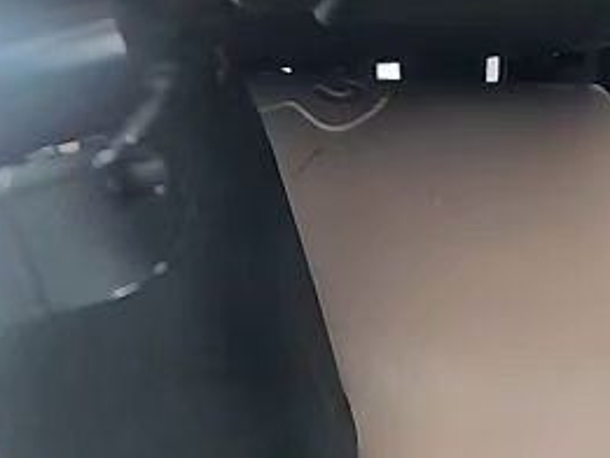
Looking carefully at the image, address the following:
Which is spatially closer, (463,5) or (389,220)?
(463,5)

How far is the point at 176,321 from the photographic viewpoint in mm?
61

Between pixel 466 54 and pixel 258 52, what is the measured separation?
2.4 centimetres

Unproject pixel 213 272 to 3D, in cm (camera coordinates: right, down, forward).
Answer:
(-0.8, 0.4, 6.1)

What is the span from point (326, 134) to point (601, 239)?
3.8 centimetres

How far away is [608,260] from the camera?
89 millimetres

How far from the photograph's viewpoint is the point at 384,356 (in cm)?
8.1

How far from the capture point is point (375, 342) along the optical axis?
8.1 cm

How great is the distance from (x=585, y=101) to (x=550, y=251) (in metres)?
0.021

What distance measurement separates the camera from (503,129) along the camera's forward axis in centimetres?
9.3

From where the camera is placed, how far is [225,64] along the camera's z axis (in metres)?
0.064

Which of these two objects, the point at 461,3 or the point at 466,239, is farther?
the point at 466,239

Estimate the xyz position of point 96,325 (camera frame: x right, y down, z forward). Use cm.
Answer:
(-1.8, 0.8, 6.1)

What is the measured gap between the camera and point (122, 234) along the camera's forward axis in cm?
6.0

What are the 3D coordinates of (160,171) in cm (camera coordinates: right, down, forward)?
(-1.2, -0.5, 5.9)

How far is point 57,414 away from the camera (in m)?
0.063

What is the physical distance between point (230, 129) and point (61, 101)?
0.56 inches

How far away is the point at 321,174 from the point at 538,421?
0.043 meters

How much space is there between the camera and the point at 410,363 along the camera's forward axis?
0.268 feet

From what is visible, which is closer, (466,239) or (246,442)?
(246,442)
